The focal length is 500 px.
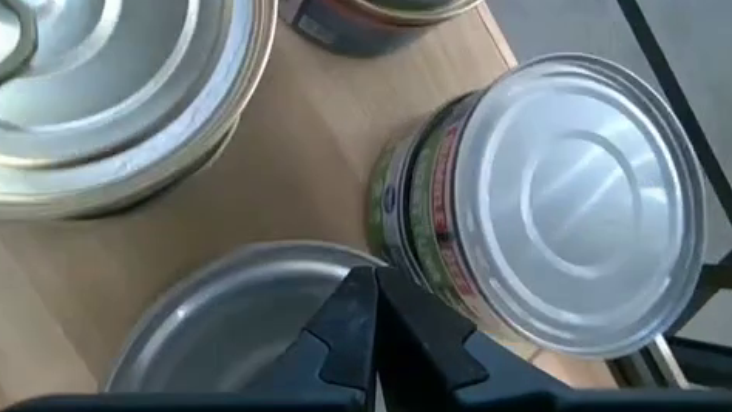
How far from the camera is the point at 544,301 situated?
0.469 feet

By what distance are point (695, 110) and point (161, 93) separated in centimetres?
190.0

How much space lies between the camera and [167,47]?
0.319ft

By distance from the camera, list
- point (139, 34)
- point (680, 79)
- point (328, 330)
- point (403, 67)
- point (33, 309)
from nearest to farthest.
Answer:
1. point (328, 330)
2. point (139, 34)
3. point (33, 309)
4. point (403, 67)
5. point (680, 79)

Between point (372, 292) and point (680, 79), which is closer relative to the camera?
point (372, 292)

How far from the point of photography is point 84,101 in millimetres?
91

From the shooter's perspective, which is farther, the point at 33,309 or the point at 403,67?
the point at 403,67

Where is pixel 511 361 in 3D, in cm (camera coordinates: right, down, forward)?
(1.9, 2.0, 6.7)

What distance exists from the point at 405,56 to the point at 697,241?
0.141 meters

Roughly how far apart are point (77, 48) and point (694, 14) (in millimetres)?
2021

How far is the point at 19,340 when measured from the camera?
0.618 ft

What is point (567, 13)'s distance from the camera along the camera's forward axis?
1464mm

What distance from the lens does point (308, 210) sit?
0.225 metres

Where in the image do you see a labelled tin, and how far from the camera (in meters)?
(555,233), 0.150 meters

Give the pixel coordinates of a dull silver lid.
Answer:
[216,330]

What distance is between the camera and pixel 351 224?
231mm

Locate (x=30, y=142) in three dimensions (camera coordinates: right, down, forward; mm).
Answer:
(-61, -12, 87)

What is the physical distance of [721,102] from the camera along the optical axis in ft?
5.548

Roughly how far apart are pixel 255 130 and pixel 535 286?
0.443 ft
